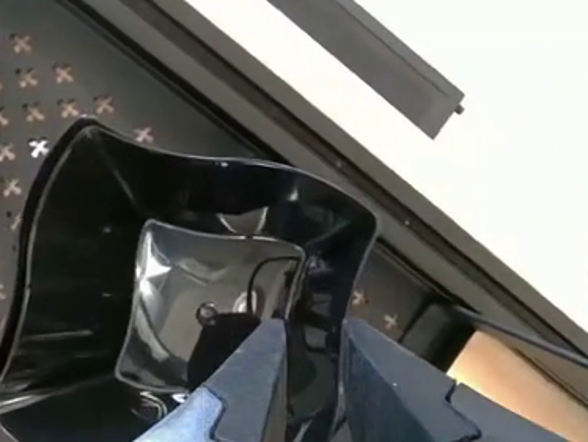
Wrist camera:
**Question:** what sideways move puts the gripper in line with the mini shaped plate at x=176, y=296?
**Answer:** left: 1.7 inches

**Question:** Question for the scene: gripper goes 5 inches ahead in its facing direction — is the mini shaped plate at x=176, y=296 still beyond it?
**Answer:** no

